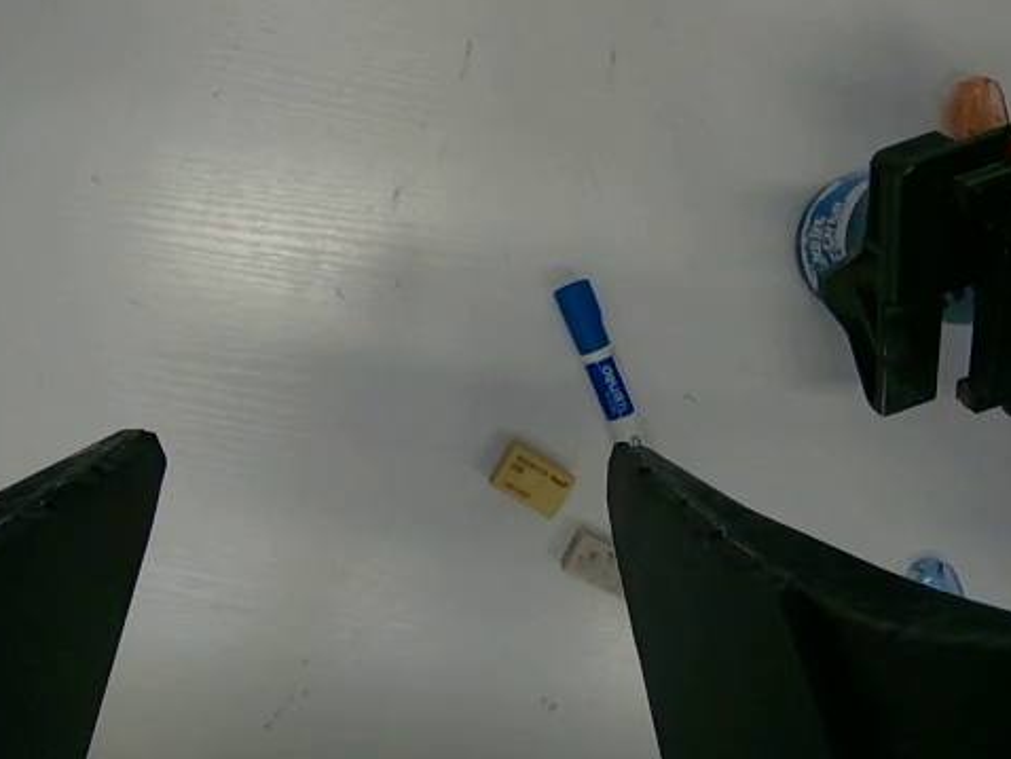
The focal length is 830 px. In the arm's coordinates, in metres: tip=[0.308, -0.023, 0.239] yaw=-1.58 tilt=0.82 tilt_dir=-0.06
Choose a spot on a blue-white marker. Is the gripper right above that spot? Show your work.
Blue-white marker: pixel (578, 303)
Going straight down, the gripper lands at: (377, 369)
Gap right in the image ≈ 0.088 m
Gap up in the image ≈ 0.030 m
Image right, in the arm's axes = (cos(yaw), sin(yaw)) = (cos(-1.58), sin(-1.58)) = (-0.009, -1.000)
Image up, in the arm's axes = (-sin(yaw), cos(yaw)) = (1.000, -0.009)
Move = gap right * image right + gap up * image up = 0.088 * (-0.009, -1.000) + 0.030 * (1.000, -0.009) = (0.029, -0.088) m
New position = tip + move = (0.308, -0.023) + (0.029, -0.088) = (0.337, -0.111) m
Distance to move = sqrt(0.029^2 + (-0.088)^2) = 0.093 m
Lined up (within 0.02 m)? 0.093 >= 0.02, so no
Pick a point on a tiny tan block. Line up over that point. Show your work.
Tiny tan block: pixel (527, 476)
Going straight down, the gripper lands at: (377, 369)
Gap right in the image ≈ 0.067 m
Gap up in the image ≈ -0.047 m
Image right, in the arm's axes = (cos(yaw), sin(yaw)) = (cos(-1.58), sin(-1.58)) = (-0.009, -1.000)
Image up, in the arm's axes = (-sin(yaw), cos(yaw)) = (1.000, -0.009)
Move = gap right * image right + gap up * image up = 0.067 * (-0.009, -1.000) + (-0.047) * (1.000, -0.009) = (-0.048, -0.067) m
New position = tip + move = (0.308, -0.023) + (-0.048, -0.067) = (0.260, -0.090) m
Distance to move = sqrt((-0.048)^2 + (-0.067)^2) = 0.082 m
Lined up before the move (within 0.02 m)? 0.082 >= 0.02, so no
